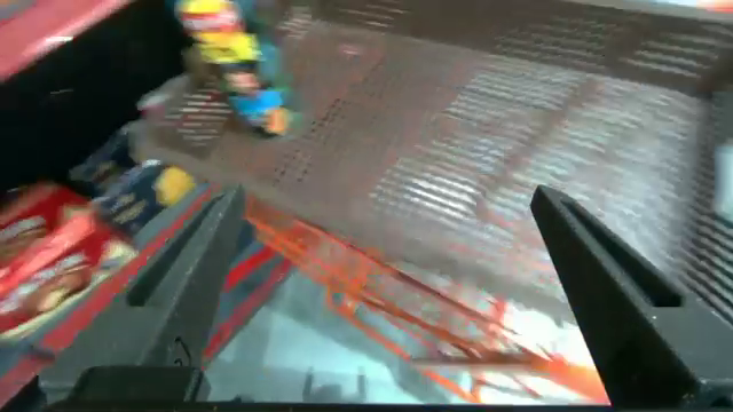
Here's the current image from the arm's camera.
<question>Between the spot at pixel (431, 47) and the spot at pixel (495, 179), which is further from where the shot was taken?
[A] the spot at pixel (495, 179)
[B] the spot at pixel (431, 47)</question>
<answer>B</answer>
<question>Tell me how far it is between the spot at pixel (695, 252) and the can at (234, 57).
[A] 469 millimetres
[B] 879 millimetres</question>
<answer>A</answer>
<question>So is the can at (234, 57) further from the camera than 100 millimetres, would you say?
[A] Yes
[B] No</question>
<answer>A</answer>
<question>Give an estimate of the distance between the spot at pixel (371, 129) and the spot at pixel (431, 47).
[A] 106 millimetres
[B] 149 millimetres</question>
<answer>B</answer>
